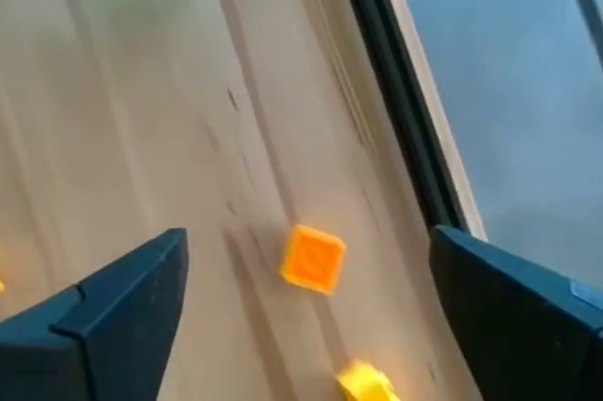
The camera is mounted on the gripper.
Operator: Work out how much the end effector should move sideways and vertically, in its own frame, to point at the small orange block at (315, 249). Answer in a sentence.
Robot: To center the small orange block at (315, 249) on the tool axis, the gripper moves 1.7 cm right and 8.6 cm down.
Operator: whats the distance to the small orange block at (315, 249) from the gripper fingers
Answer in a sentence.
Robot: The small orange block at (315, 249) is 16.7 cm away.
